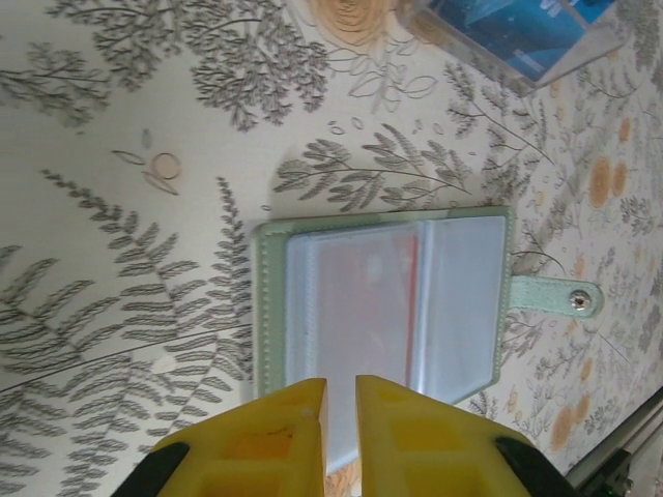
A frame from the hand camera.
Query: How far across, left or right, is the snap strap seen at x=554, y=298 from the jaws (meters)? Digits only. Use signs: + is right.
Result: 0.125
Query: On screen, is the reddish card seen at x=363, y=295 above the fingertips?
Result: yes
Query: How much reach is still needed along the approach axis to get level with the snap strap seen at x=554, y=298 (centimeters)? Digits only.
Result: 12.7
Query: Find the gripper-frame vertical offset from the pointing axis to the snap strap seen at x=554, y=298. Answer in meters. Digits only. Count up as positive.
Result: -0.055
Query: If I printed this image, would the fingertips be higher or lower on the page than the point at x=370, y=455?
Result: higher
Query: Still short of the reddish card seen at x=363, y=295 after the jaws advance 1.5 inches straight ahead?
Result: yes
